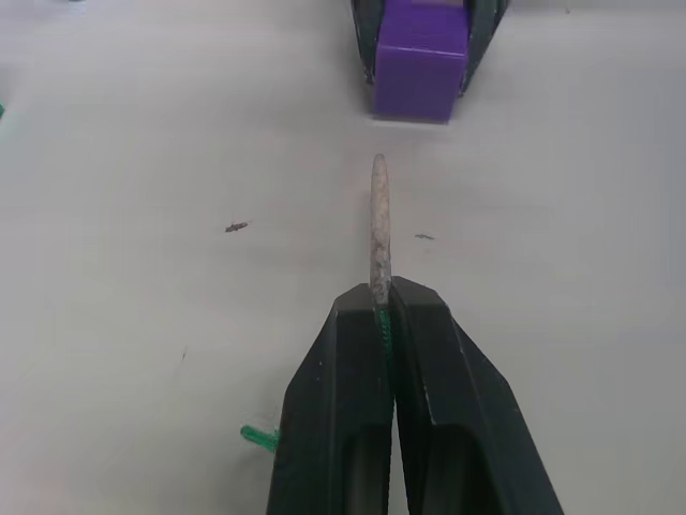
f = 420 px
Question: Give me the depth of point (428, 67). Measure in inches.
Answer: Point (428, 67) appears at a camera distance of 5.4 in.

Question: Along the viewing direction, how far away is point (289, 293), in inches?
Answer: The depth of point (289, 293) is 4.8 in.

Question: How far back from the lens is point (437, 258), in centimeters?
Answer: From the viewpoint of this photo, point (437, 258) is 12.7 cm away.

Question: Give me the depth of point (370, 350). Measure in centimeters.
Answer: Point (370, 350) lies at roughly 6.9 cm from the camera.

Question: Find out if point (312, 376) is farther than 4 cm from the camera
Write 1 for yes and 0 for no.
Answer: 1

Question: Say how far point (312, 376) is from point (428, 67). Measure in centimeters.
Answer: The actual distance between point (312, 376) and point (428, 67) is close to 11.1 cm.

